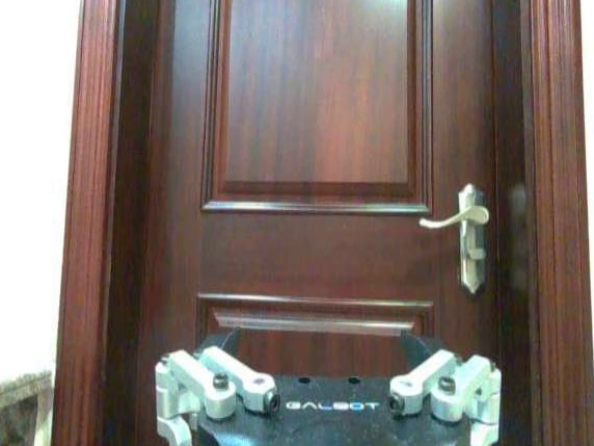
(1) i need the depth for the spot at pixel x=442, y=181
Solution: Roughly 61.1 centimetres from the viewpoint.
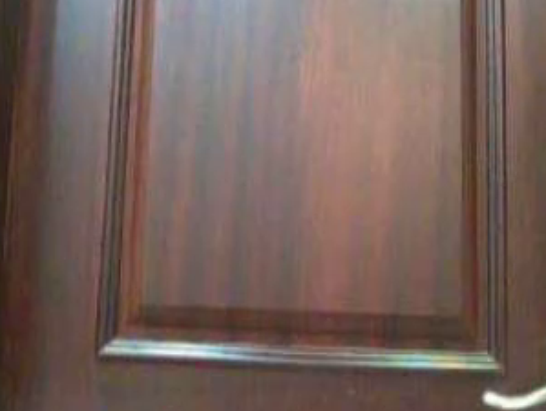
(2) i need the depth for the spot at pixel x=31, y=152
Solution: Roughly 68.0 centimetres from the viewpoint.
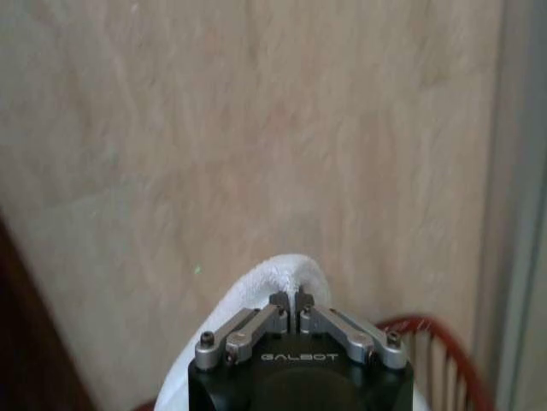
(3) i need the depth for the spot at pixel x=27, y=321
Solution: Roughly 27.5 centimetres from the viewpoint.
